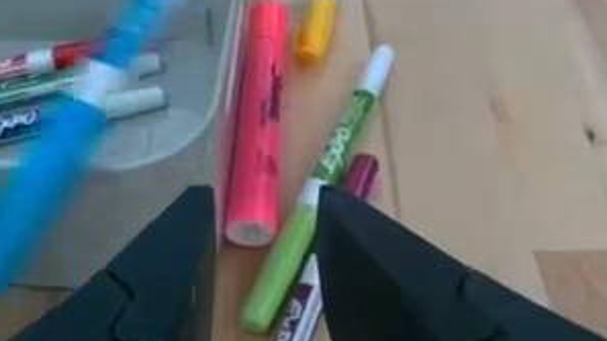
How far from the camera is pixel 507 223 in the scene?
0.816 feet

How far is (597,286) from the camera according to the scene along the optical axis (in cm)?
23.5

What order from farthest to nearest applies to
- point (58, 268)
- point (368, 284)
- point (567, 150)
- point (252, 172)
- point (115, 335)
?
1. point (567, 150)
2. point (252, 172)
3. point (58, 268)
4. point (368, 284)
5. point (115, 335)

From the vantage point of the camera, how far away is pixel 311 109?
0.28 meters

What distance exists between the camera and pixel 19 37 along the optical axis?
29.8 cm

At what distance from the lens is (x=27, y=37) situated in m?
0.30

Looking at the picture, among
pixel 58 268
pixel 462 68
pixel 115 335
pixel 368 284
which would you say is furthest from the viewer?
pixel 462 68

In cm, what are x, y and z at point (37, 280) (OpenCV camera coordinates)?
(-9.1, 3.8, 22.2)

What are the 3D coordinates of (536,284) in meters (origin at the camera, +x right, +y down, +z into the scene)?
(0.075, 0.037, 0.235)

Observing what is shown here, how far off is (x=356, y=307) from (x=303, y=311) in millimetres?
132

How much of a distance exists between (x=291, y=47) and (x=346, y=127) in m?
0.06

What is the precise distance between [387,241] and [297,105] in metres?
0.20

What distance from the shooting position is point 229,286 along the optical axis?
0.23 m

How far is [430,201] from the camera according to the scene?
0.25m

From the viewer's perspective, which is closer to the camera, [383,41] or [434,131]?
[434,131]

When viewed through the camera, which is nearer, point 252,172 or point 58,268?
point 58,268

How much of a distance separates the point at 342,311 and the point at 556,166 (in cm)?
19.2

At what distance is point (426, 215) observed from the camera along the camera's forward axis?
251 millimetres

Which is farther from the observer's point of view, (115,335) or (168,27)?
(168,27)

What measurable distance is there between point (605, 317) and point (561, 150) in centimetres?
6.7

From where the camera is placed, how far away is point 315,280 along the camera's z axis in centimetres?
22.4

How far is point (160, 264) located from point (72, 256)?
144 mm

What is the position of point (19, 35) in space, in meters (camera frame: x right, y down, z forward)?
(-0.136, -0.064, 0.298)
